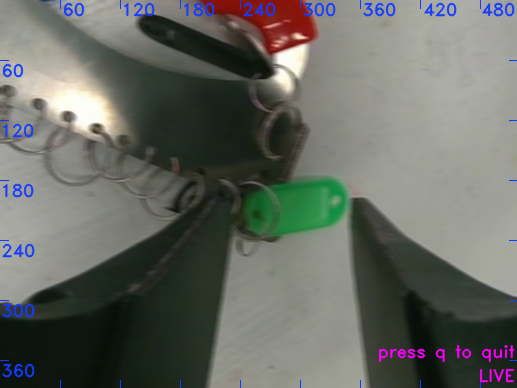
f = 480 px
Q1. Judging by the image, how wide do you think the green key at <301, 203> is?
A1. Around 2.3 cm across.

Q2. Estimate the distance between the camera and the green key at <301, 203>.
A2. Looks like 20.4 cm.

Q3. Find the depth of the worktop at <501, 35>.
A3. Its depth is about 23.3 cm.

